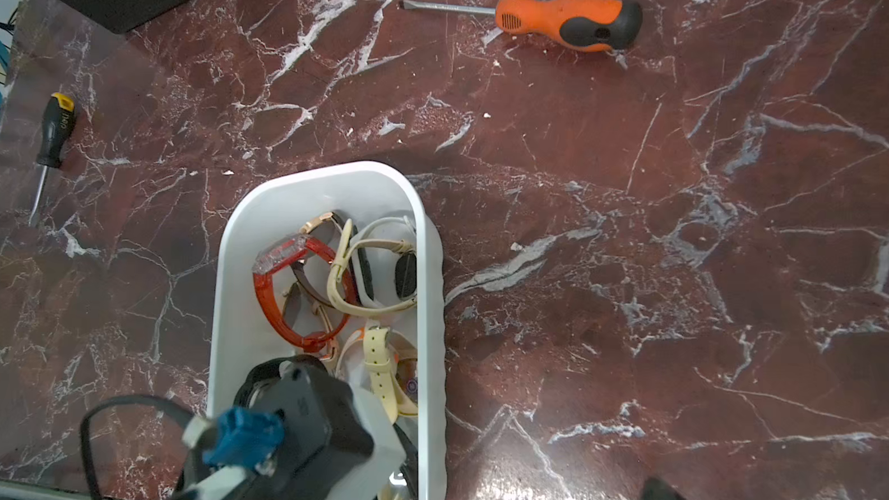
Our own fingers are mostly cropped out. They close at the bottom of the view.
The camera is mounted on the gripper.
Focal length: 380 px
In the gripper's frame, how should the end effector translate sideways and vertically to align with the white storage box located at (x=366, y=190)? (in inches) 2.3 inches to the left, 0.9 inches up.
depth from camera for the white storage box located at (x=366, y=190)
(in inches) 10.4 inches.
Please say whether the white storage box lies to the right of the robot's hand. No.
